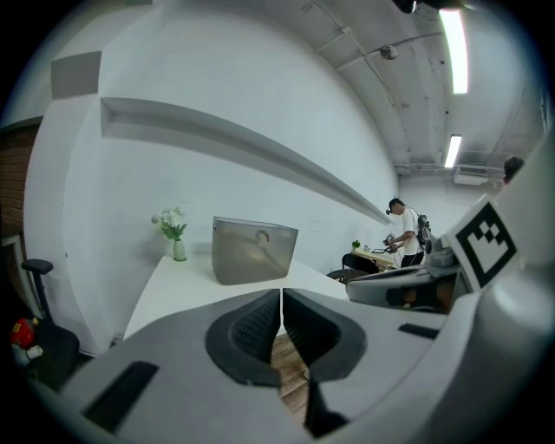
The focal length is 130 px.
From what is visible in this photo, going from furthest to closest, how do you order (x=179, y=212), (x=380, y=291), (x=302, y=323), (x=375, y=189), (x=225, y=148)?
(x=375, y=189) → (x=225, y=148) → (x=179, y=212) → (x=380, y=291) → (x=302, y=323)

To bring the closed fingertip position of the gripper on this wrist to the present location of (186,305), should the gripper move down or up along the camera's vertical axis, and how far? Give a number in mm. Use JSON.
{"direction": "down", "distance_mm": 179}

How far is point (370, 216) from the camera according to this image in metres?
2.251

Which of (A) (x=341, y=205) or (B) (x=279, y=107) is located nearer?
(B) (x=279, y=107)

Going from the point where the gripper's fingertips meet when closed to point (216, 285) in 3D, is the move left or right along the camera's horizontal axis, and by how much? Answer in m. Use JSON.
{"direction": "left", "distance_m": 0.233}

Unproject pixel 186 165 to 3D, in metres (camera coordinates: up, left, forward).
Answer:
(0.312, 0.496, 0.594)

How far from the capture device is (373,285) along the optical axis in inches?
4.46

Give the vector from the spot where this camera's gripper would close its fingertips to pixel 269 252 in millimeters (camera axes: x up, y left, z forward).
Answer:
(-69, 44, 405)

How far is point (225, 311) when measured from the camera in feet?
0.219

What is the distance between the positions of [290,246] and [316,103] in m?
1.251

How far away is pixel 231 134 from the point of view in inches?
26.77

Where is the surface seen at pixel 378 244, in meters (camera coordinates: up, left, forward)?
(-0.599, -2.650, 2.946)

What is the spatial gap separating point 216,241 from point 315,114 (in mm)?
1221

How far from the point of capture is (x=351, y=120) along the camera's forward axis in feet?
4.321

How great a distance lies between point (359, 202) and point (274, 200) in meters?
1.574

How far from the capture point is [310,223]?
1208 millimetres

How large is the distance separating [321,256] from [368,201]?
1.193 m

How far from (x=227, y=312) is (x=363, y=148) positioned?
2.248m

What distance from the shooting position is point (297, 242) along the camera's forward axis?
113.5 centimetres

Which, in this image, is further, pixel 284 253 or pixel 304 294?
pixel 284 253

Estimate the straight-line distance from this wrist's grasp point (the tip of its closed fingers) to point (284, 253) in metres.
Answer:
0.458

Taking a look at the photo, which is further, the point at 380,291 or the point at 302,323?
the point at 380,291

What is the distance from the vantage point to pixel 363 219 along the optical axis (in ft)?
6.636

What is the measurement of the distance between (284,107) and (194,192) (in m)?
0.798

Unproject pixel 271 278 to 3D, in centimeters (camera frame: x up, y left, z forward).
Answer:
(-24.8, 2.8, 54.7)

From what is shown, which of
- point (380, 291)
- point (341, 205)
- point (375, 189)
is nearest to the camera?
point (380, 291)

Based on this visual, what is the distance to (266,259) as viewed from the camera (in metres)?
0.514
